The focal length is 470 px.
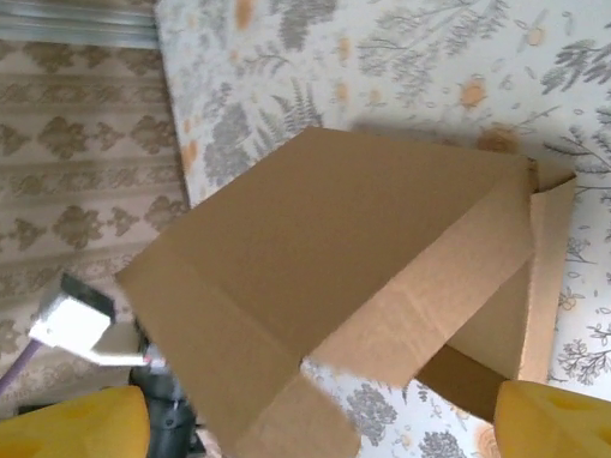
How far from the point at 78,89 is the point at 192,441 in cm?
61.2

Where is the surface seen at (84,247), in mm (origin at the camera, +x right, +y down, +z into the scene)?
(-342, 29, 731)

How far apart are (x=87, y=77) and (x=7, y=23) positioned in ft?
0.408

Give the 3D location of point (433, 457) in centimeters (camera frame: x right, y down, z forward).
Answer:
(10.1, 18.0, 36.5)

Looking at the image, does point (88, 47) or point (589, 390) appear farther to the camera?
point (88, 47)

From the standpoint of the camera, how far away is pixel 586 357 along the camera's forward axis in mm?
252

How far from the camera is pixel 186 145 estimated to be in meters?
0.723

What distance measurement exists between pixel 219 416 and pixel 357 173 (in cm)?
15.0

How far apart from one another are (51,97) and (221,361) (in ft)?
2.302

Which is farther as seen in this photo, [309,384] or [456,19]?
[456,19]

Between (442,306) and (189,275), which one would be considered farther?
(189,275)

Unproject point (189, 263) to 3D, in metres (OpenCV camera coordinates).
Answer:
(-0.065, 0.019, 0.263)

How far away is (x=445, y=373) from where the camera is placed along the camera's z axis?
0.313 metres

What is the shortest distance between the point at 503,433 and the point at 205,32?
0.614 meters

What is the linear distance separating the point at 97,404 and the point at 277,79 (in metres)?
0.432

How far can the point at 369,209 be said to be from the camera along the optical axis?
0.750ft

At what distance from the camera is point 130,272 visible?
0.302 m

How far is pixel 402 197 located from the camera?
0.739 feet

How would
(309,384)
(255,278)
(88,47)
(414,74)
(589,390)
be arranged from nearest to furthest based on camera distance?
(309,384), (255,278), (589,390), (414,74), (88,47)

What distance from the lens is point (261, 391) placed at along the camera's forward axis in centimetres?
16.7

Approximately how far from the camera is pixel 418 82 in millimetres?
324

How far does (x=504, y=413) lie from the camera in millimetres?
89

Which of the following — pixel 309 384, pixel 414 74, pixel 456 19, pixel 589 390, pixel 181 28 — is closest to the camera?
pixel 309 384
